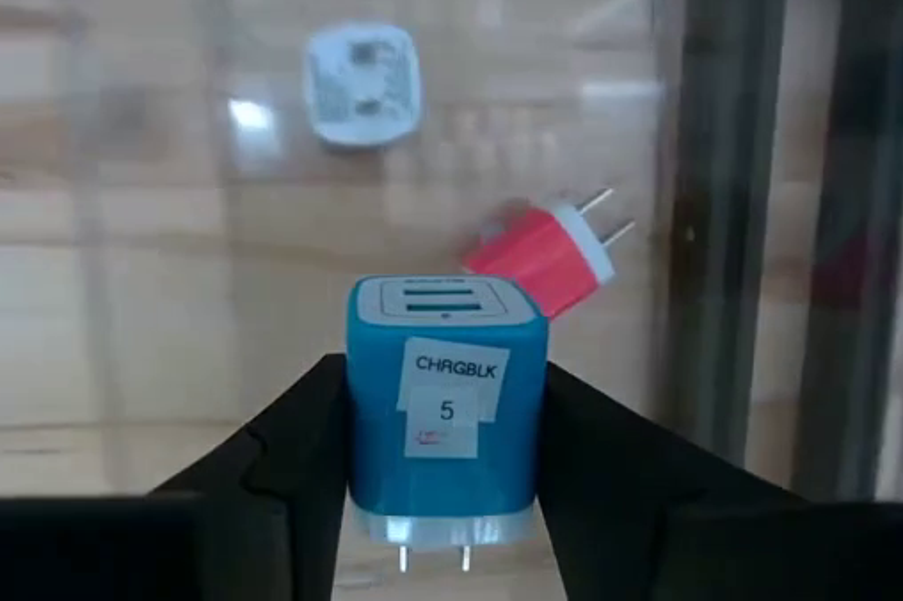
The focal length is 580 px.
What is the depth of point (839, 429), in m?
0.22
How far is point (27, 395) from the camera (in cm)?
19.1
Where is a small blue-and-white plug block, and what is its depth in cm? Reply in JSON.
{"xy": [448, 333], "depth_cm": 8.2}
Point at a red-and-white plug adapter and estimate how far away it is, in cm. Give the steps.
Pixel: (548, 253)
Endpoints: (526, 212), (586, 296)
Apparent size = sqrt((586 - 526)^2 + (296 - 212)^2) = 103 px
True size: about 3.0 cm
Distance = focal length * true size / apparent size = 580 * 3.0 / 103 = 16.9 cm
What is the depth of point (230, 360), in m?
0.19
